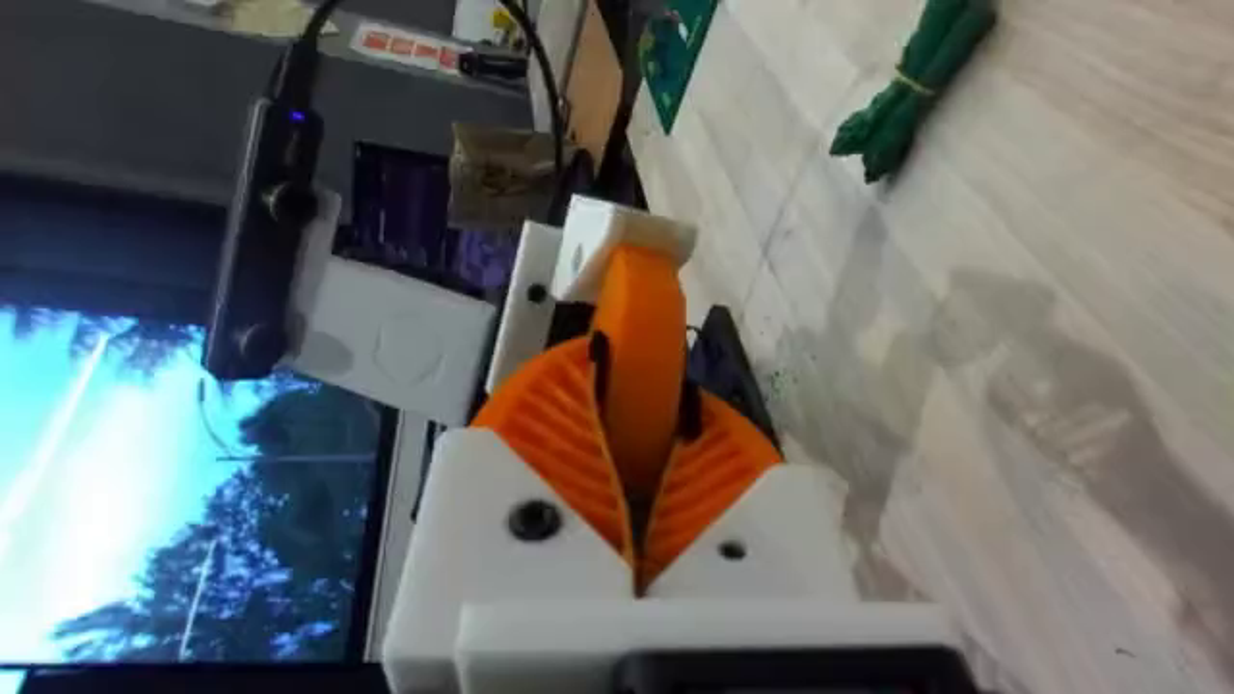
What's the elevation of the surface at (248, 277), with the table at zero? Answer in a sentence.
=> Its height is 11.7 inches.
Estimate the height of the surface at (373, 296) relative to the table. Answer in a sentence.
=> Its height is 9.7 inches.
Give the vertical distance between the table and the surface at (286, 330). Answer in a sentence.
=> It's 11.0 inches up.
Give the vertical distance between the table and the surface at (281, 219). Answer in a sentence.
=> Its height is 11.3 inches.
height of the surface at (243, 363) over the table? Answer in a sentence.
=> Its height is 11.7 inches.
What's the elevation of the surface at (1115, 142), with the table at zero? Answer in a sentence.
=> Its height is 0.0 inches.
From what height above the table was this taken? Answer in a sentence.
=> The camera is at 9.0 inches.
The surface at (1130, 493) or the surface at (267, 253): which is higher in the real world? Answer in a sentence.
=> It's the surface at (267, 253).
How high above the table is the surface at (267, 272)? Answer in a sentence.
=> Its height is 11.4 inches.
